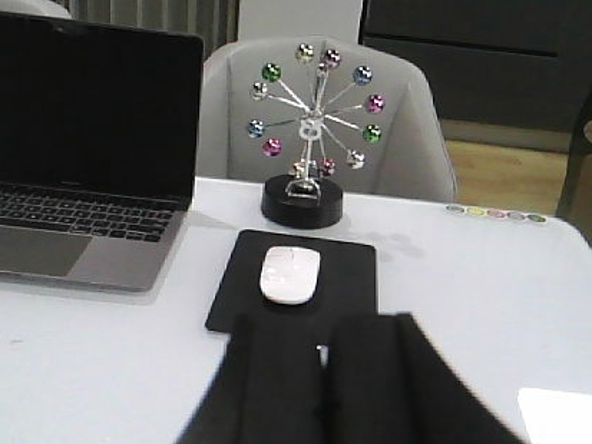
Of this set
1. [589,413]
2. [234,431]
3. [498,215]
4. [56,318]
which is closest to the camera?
[234,431]

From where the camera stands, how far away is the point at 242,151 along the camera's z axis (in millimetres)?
1145

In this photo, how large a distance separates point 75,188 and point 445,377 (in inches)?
33.23

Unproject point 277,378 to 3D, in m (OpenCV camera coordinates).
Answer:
(-0.002, 0.021, 0.097)

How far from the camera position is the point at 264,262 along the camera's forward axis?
0.743 meters

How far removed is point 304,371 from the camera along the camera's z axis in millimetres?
100

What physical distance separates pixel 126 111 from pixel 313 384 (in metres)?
0.801

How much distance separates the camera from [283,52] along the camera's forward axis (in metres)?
1.143

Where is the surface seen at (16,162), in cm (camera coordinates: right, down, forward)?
(-34.5, -7.4, 88.2)

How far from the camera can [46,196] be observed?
0.853 meters

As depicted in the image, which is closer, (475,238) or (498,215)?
(475,238)

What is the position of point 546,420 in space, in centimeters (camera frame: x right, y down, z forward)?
(21.0, 16.5, 60.1)

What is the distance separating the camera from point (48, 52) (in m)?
0.838

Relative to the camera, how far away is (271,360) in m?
0.102

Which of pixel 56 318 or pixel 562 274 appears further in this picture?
pixel 562 274

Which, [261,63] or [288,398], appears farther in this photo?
[261,63]

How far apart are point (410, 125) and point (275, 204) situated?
0.303 meters

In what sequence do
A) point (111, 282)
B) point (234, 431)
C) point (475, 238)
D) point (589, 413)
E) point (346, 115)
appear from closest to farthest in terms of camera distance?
point (234, 431), point (589, 413), point (111, 282), point (475, 238), point (346, 115)

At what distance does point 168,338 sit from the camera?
651 mm

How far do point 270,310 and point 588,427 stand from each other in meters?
0.300

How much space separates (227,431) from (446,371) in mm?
31

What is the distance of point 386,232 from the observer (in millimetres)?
877
